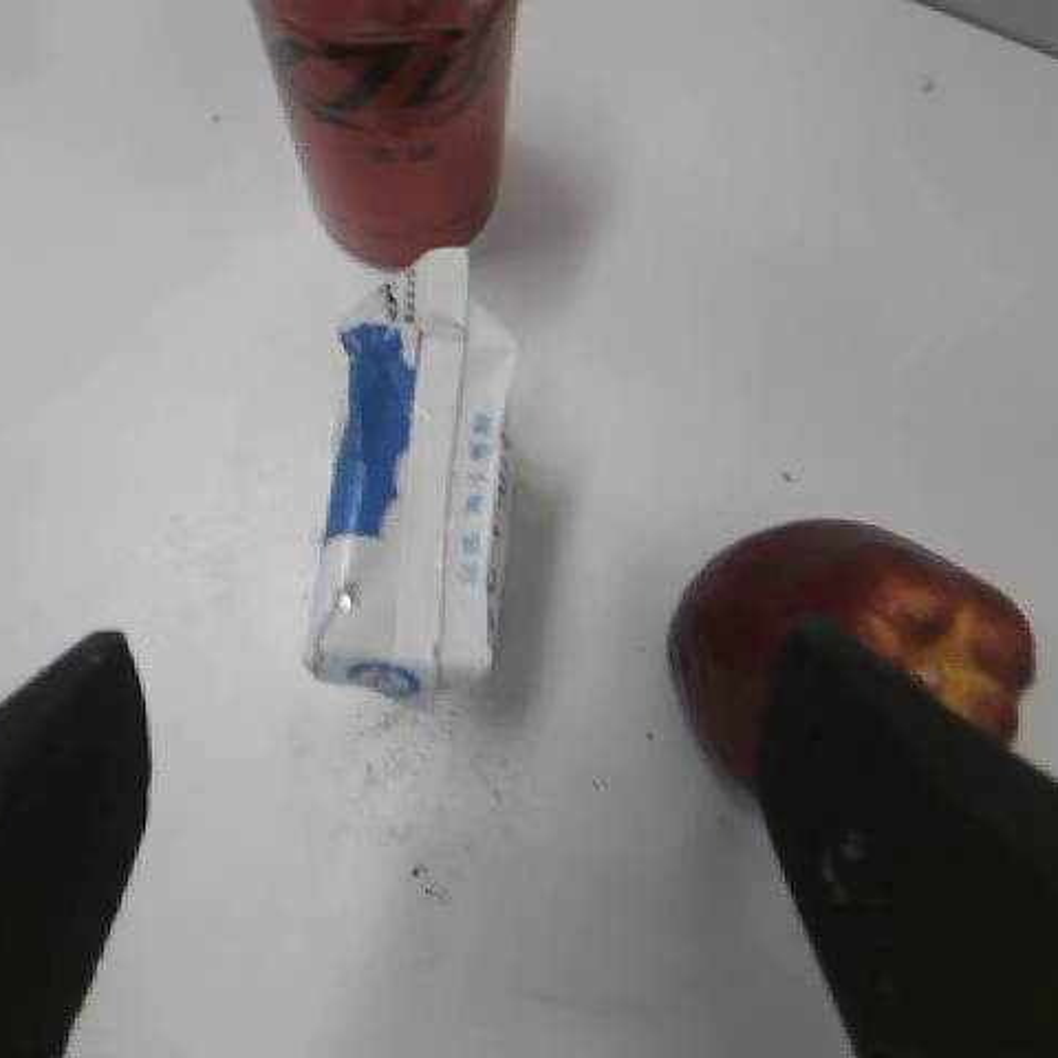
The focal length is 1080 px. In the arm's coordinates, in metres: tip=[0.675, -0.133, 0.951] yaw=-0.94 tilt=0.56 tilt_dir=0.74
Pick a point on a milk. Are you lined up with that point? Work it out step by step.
Milk: at (415, 514)
Going straight down, the gripper lands at: (493, 671)
Error right in the image ~ -0.010 m
Error up in the image ~ 0.027 m
Image right, in the arm's axes = (cos(yaw), sin(yaw)) = (cos(-0.94), sin(-0.94)) = (0.590, -0.808)
Image up, in the arm's axes = (-sin(yaw), cos(yaw)) = (0.808, 0.590)
Move = error right * image right + error up * image up = -0.010 * (0.590, -0.808) + 0.027 * (0.808, 0.590) = (0.016, 0.024) m
Target = tip + move = (0.675, -0.133) + (0.016, 0.024) = (0.691, -0.109) m
Length of the move = sqrt(0.016**2 + 0.024**2) = 0.029 m
Lined up (within 0.02 m)? 0.029 >= 0.02, so no
